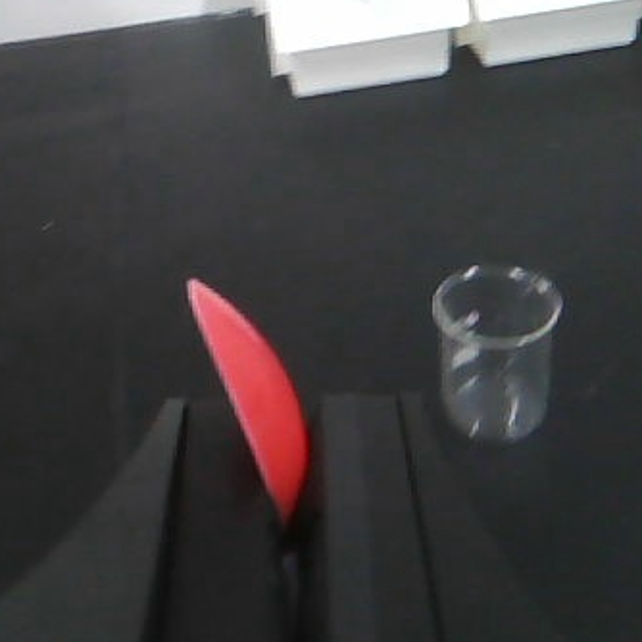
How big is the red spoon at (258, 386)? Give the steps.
Real span ≈ 2.5 cm
Edge pixels: (220, 296), (301, 487)
Apparent span = √((301 − 220)² + (487 − 296)²) = 207 px
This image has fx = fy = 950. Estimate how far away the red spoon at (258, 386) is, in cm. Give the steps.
Depth = focal length × real span / apparent span = 950 × 2.5 / 207 = 11.5 cm
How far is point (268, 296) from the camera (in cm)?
57.3
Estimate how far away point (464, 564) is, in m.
0.09
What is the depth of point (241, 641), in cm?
8.2
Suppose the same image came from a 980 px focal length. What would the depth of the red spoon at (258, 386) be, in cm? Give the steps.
Depth = focal length × real span / apparent span = 980 × 2.5 / 207 = 11.8 cm
